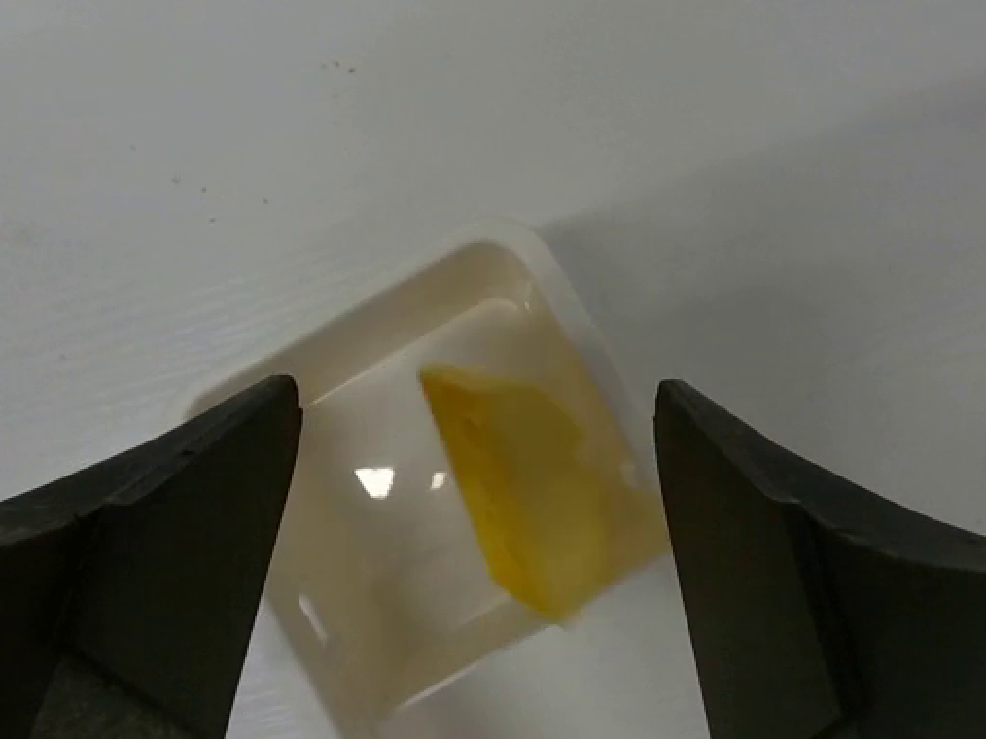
The gap from the gripper tips to the white tray @ (389, 605) is around 10 cm.
